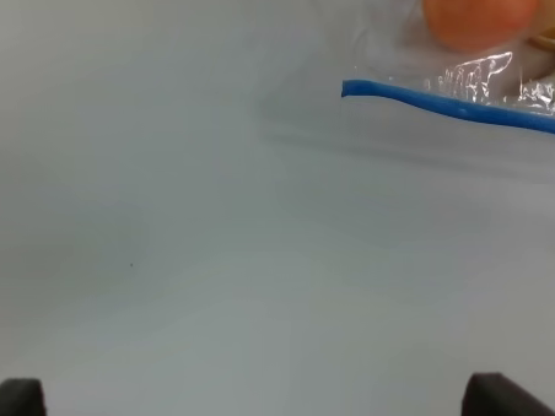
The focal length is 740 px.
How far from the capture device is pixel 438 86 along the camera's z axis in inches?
21.80

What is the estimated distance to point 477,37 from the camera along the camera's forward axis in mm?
528

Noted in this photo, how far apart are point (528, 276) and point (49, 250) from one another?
1.016ft

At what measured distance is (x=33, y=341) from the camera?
1.397 ft

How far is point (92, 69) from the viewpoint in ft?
1.742

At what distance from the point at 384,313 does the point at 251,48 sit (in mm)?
225

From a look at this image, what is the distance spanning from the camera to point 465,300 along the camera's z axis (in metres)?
0.483

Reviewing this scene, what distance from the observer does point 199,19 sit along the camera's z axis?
571 millimetres

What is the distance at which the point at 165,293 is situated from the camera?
45.7 centimetres

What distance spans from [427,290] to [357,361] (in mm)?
72

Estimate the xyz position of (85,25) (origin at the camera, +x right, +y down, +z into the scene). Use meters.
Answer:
(-0.141, -0.134, 0.551)

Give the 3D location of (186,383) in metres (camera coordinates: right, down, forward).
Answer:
(-0.053, 0.101, 0.423)

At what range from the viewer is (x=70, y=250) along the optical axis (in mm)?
463

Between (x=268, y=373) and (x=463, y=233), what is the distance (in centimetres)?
17.2
